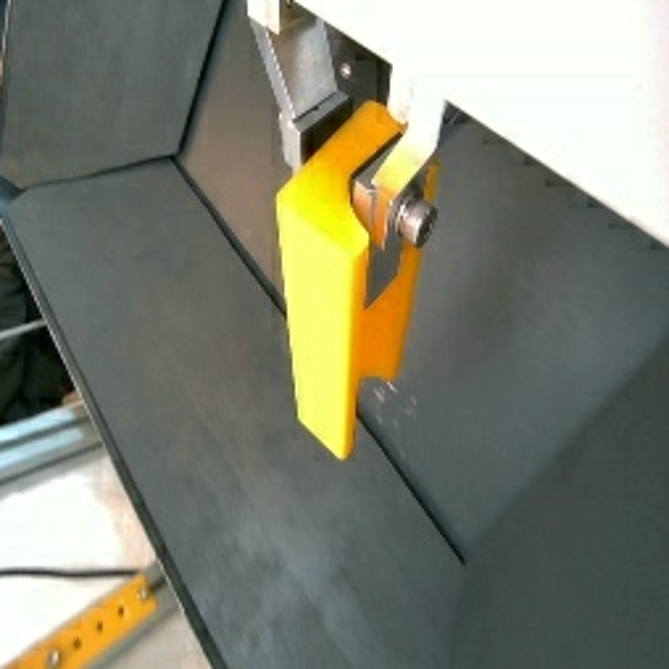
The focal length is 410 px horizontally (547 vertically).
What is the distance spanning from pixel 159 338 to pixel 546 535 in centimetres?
39.9

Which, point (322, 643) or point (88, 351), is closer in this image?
point (322, 643)

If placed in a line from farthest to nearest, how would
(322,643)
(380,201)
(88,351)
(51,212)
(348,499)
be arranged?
(51,212) > (88,351) > (348,499) > (322,643) > (380,201)

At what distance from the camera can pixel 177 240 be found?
1.638ft

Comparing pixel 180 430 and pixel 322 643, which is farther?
pixel 180 430

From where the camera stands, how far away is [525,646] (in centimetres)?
29.3

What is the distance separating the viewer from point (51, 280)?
48.7cm

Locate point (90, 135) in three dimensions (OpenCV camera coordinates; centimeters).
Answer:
(-31.4, -19.3, 52.0)

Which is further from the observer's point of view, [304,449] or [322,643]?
[304,449]

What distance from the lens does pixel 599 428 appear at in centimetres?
30.0

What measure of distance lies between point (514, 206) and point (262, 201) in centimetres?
27.2

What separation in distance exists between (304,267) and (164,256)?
0.413 meters

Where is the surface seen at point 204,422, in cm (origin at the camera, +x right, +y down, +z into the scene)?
(-13.4, 6.8, 42.0)

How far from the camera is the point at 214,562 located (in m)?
0.377

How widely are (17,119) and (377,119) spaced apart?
1.895ft

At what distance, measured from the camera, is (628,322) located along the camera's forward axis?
0.297 m

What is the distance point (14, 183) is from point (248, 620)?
52.5 cm

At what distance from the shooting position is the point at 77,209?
0.523 meters

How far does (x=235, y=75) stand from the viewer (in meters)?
0.475

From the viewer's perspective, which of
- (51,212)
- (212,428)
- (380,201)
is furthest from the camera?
(51,212)

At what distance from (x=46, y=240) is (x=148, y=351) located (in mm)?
198

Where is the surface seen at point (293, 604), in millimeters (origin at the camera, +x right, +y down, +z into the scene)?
(-36, 181, 364)

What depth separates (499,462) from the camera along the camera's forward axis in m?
0.355
